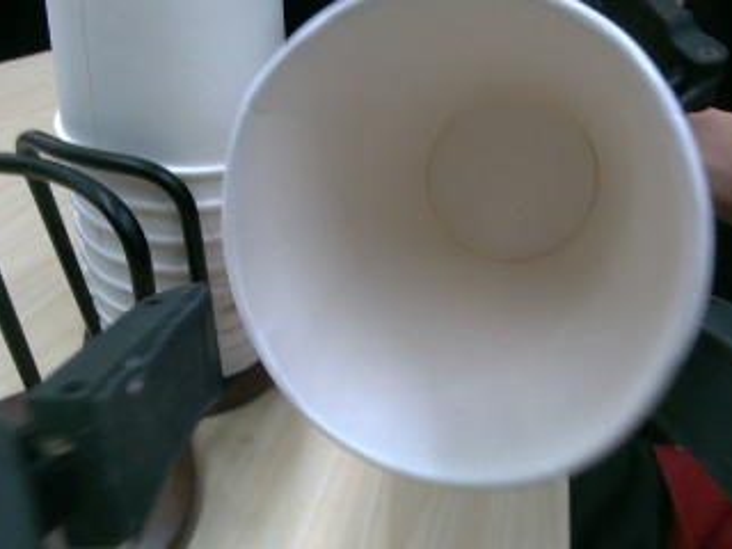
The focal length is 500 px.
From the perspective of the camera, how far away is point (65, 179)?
14.6 cm

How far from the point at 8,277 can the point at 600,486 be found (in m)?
0.37

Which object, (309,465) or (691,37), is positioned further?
(309,465)

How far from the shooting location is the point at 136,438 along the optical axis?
0.223ft

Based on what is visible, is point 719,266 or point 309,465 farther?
point 719,266

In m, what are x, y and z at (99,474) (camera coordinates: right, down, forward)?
(-0.034, 0.025, 0.063)

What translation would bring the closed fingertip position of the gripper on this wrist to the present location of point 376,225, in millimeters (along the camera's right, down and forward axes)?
(-9, -20, 18)

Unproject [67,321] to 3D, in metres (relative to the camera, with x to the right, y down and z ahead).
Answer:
(-0.162, 0.025, 0.270)

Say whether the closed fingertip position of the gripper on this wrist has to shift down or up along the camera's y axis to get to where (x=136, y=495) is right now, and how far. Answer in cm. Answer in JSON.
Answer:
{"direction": "down", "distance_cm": 2.3}

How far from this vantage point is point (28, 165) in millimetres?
148

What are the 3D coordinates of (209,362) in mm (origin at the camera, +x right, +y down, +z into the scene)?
(-29, 16, 91)

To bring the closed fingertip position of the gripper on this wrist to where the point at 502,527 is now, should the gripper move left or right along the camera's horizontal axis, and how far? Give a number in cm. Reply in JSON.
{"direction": "right", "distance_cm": 4.9}

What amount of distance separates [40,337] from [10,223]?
0.12 meters

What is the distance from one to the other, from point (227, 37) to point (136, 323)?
111 mm

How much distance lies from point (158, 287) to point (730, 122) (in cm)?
30.9

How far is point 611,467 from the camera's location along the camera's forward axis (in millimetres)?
314

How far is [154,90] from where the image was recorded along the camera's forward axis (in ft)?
0.51

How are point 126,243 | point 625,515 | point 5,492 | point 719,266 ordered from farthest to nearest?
point 719,266, point 625,515, point 126,243, point 5,492

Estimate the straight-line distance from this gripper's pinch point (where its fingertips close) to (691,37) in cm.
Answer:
13.6

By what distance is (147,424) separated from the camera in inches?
2.80

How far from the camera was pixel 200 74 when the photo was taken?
155 mm

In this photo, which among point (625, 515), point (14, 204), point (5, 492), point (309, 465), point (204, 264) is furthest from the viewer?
point (14, 204)

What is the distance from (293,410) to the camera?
0.25 meters

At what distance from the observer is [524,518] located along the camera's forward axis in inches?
8.74

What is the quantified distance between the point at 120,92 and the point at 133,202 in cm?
3.7

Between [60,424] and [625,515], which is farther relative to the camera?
[625,515]

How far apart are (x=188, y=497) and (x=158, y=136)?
139mm
